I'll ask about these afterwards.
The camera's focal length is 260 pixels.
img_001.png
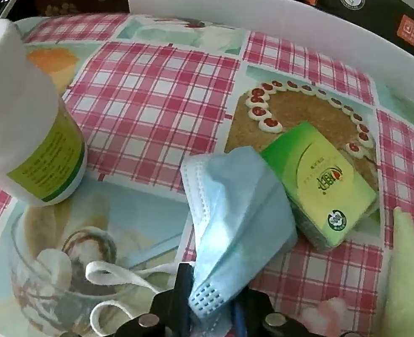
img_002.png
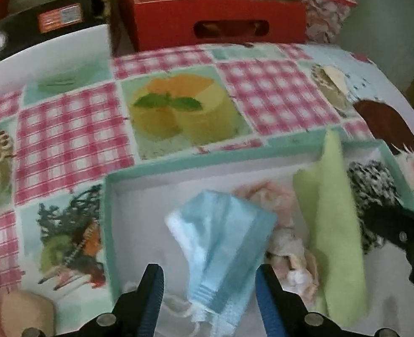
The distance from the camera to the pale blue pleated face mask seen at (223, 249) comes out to 0.147 metres.
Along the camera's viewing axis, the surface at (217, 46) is 0.333 metres out.
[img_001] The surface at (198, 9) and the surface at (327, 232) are 0.259 metres apart.
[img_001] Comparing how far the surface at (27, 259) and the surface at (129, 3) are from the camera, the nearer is the surface at (27, 259).
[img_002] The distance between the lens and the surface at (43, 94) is 0.254 metres.
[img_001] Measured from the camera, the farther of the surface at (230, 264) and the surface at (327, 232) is the surface at (327, 232).
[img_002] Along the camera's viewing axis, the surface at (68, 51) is 0.291 metres out.
